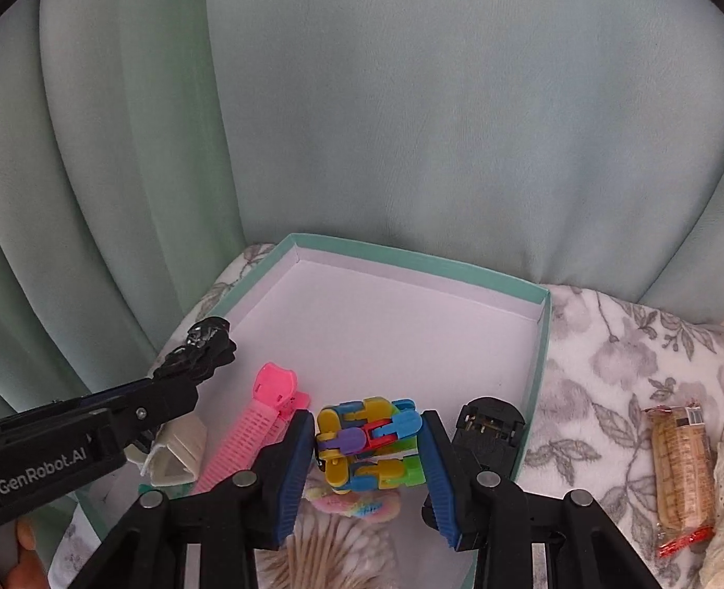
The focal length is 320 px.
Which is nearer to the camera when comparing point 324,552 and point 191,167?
point 324,552

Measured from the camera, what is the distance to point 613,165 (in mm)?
150

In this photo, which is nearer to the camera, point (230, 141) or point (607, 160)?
point (607, 160)

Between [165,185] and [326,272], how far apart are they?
162mm

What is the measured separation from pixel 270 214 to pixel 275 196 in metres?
0.025

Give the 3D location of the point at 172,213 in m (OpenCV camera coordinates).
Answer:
(-0.157, -0.072, 0.229)

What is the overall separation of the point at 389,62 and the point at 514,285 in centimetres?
17.3

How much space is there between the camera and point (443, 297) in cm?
24.5

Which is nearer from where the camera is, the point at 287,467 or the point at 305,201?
the point at 287,467

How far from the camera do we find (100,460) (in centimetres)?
5.7

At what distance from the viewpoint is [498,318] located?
0.222 meters

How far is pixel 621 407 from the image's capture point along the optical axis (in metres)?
0.152

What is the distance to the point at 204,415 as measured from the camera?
19.3 centimetres

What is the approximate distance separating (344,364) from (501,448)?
116mm

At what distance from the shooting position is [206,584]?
35 mm

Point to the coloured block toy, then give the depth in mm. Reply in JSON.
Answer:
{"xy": [370, 449], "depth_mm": 101}

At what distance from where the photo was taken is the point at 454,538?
0.056 metres

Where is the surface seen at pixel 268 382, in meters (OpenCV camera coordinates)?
(-0.054, 0.049, 0.173)

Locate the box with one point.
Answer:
(539,340)
